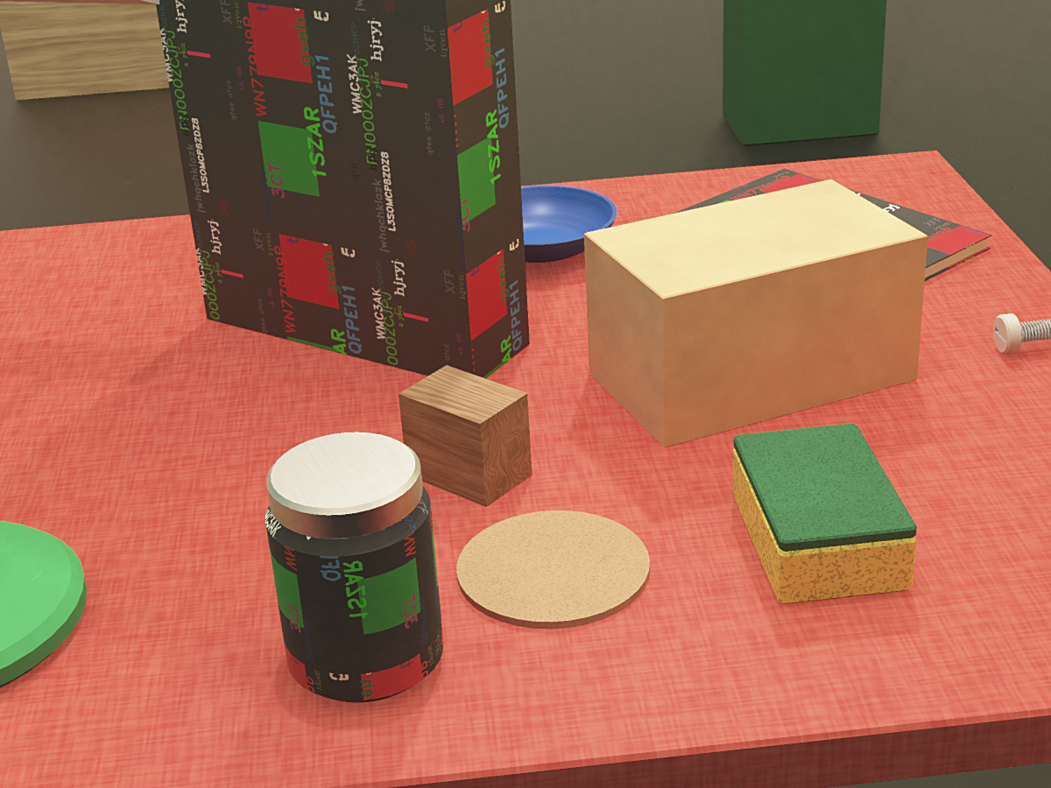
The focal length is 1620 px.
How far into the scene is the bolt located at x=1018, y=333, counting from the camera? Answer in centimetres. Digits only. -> 92.6
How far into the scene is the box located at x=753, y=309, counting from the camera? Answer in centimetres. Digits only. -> 84.9
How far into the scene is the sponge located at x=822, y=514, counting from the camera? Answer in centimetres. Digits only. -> 73.9
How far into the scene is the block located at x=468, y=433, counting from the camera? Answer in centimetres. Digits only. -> 81.0
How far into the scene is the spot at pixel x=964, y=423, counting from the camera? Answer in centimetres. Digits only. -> 87.3
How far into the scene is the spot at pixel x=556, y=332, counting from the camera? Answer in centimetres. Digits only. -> 99.4
